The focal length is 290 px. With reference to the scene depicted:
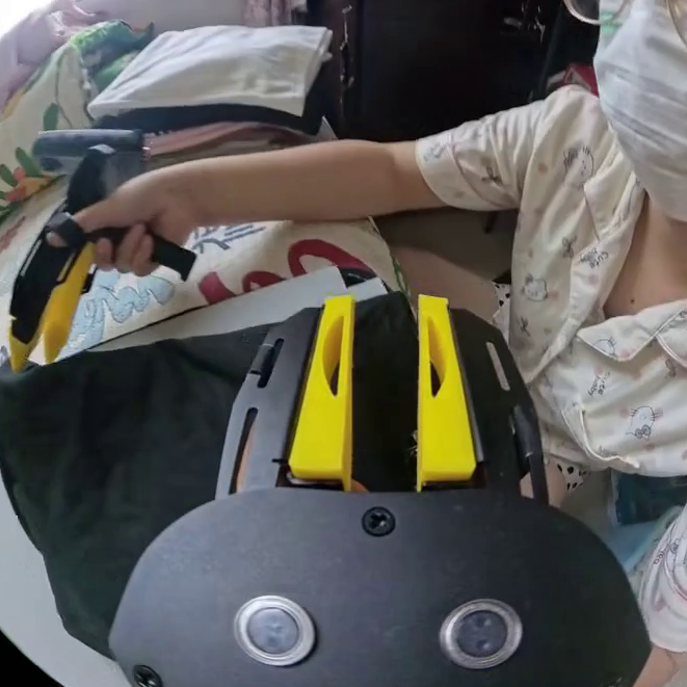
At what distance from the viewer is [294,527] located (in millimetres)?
52

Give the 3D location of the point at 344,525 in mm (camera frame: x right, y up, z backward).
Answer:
(-1, -35, -52)

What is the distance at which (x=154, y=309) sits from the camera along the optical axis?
282 mm

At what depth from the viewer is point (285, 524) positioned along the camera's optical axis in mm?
53

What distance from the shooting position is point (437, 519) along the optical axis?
0.164 ft

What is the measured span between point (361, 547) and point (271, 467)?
0.03 m

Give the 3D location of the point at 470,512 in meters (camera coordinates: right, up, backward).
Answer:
(0.023, -0.034, -0.050)

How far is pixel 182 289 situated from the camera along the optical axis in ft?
0.95

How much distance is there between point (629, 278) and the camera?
0.686ft

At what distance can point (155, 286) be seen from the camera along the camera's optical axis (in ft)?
0.97

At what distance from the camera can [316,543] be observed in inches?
1.96

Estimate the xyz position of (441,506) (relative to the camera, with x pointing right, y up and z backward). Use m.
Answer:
(0.018, -0.033, -0.052)

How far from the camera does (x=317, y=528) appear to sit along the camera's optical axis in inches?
2.05

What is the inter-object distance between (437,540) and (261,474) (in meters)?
0.04
